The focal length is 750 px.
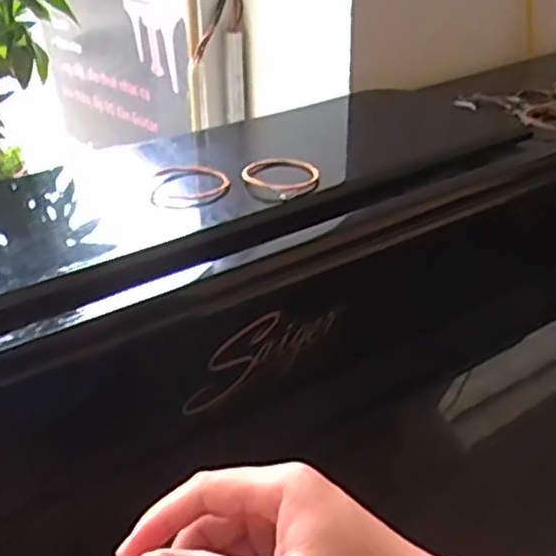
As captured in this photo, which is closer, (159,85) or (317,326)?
(317,326)

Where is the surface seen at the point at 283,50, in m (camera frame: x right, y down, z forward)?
(0.006, -0.253, 0.831)

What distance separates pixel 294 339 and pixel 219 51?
488mm

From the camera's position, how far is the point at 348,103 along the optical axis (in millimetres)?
760

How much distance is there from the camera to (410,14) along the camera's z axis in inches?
40.39

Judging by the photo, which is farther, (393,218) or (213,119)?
(213,119)

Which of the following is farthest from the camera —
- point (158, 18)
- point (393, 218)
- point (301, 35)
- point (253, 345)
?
point (158, 18)

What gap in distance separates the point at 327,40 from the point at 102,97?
2.937ft

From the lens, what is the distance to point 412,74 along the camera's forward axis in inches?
42.43

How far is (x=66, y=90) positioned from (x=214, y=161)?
97.6cm

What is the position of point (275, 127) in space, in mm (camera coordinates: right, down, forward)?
(-3, -167, 831)

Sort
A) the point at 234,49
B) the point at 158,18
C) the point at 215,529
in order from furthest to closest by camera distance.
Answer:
the point at 158,18 → the point at 234,49 → the point at 215,529

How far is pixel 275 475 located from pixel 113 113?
51.40 inches

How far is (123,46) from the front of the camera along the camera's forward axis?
4.650 ft

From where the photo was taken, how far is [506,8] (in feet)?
2.994

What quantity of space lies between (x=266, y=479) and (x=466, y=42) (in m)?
0.798

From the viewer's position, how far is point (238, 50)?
88.1 centimetres

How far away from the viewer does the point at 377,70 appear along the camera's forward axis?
44.49 inches

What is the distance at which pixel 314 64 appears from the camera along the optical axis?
0.799 m

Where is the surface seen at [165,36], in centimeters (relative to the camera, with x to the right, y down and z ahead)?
(-18.8, -40.3, 124.1)

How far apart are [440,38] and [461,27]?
40 mm

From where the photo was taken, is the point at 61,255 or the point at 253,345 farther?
the point at 61,255

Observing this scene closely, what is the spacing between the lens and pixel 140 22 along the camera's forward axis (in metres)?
1.288
